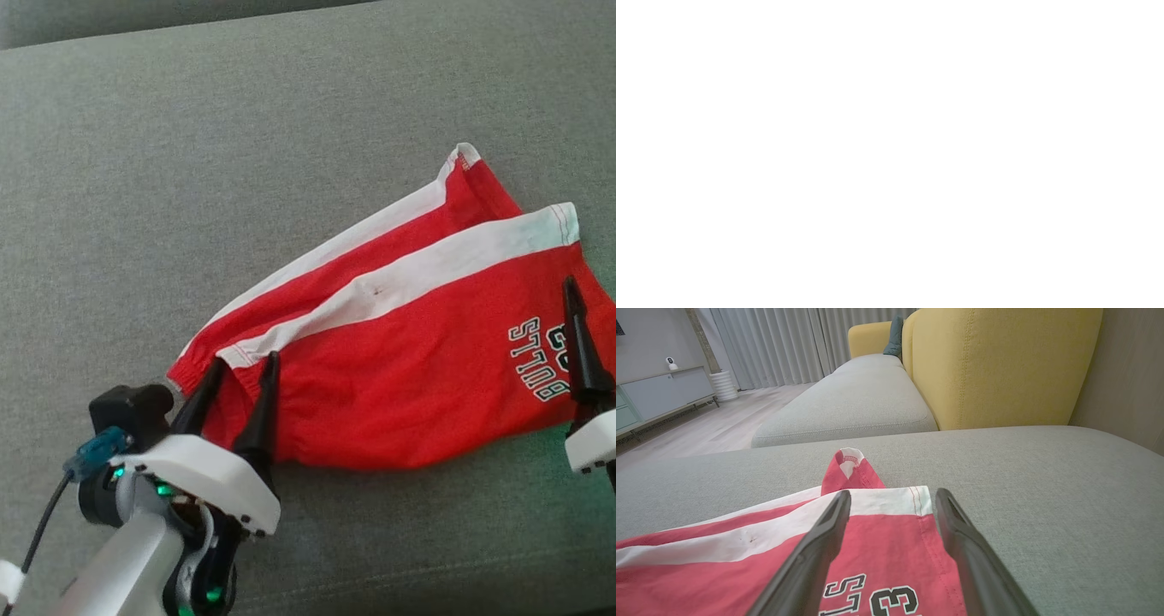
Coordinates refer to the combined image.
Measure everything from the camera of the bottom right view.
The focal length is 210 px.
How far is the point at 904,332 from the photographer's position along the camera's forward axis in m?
1.777

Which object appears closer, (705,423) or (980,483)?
(980,483)

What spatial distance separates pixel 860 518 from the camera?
175 mm

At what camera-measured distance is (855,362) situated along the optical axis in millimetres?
1785

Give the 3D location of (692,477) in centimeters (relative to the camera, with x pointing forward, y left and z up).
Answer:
(33.0, 31.9, 0.3)

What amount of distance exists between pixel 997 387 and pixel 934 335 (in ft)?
1.053

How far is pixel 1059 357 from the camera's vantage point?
1.402 feet

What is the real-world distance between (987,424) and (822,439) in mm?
434

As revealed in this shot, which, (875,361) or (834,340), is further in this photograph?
(834,340)

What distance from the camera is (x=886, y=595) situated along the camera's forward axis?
5.28 inches

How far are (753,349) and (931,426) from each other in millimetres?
3931

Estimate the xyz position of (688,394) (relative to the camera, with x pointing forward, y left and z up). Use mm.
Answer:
(2226, 2216, 933)

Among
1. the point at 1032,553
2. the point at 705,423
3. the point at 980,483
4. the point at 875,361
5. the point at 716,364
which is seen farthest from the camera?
the point at 716,364

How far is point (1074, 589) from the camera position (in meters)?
0.144

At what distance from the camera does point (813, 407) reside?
0.670 metres

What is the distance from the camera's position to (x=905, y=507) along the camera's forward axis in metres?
0.189

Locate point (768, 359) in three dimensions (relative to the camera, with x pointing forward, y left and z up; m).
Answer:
(3.303, 1.938, 1.913)

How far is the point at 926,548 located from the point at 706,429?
247.9 centimetres

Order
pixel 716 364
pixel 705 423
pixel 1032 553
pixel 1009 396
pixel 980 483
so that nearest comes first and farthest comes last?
pixel 1032 553, pixel 980 483, pixel 1009 396, pixel 705 423, pixel 716 364

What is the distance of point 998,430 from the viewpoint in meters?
0.399

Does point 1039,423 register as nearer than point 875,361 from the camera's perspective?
Yes

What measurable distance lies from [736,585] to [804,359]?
3972mm

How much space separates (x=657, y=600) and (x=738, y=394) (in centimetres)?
378.8
